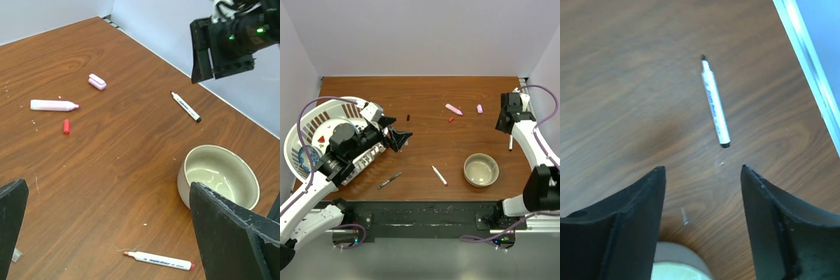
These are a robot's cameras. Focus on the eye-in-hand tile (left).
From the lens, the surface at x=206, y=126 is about 684 mm away.
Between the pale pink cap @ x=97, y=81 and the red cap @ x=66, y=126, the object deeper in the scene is the pale pink cap.
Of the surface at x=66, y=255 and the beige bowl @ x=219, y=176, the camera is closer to the surface at x=66, y=255.
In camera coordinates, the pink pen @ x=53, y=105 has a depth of 572 mm.
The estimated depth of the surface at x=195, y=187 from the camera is 142 mm.
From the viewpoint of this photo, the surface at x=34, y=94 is 592 mm away.
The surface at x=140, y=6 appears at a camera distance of 865 mm.
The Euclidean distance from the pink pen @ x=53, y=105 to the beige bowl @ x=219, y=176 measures 367 mm.
